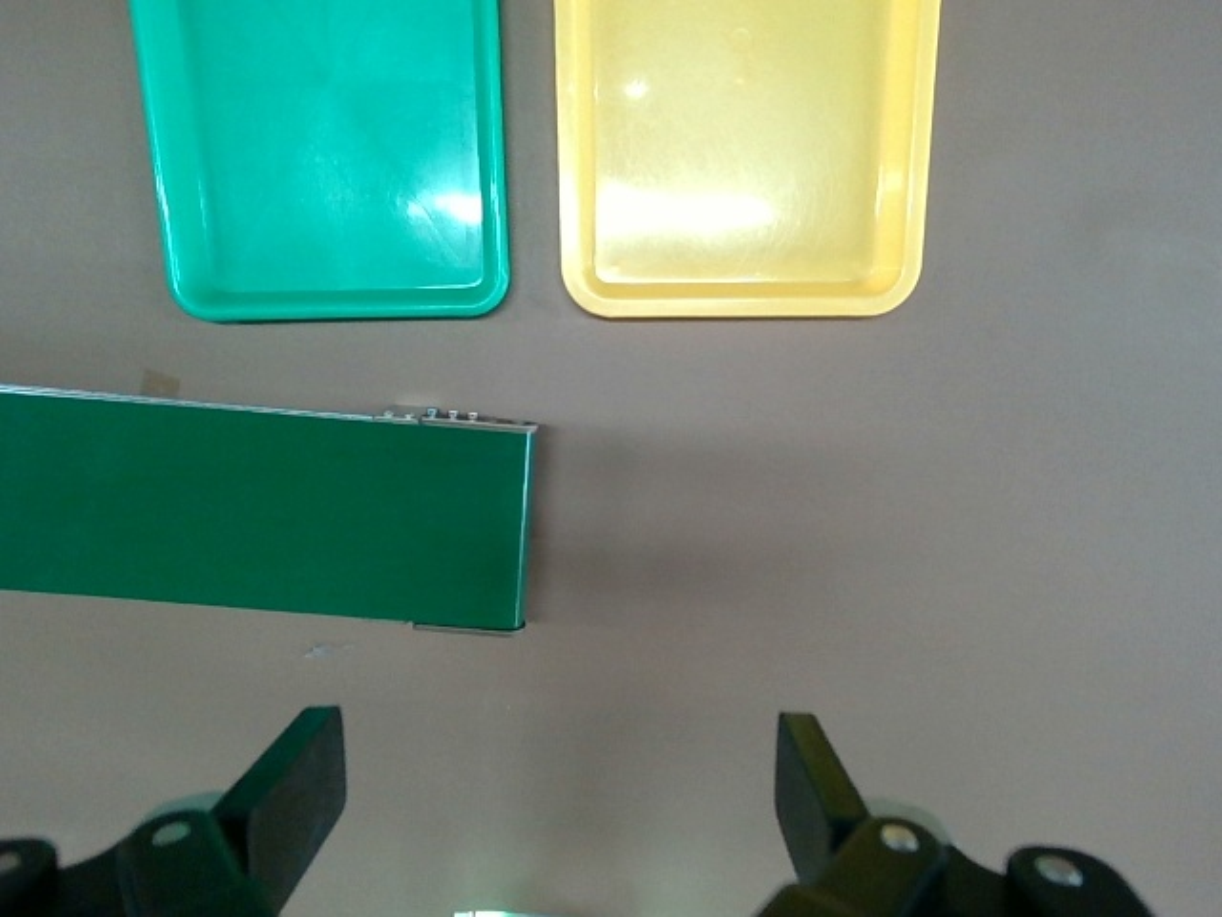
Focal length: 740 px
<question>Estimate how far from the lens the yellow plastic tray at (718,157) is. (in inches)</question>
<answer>21.5 inches</answer>
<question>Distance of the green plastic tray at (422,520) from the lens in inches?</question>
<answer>21.0 inches</answer>
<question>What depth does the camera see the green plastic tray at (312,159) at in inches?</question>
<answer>21.5 inches</answer>
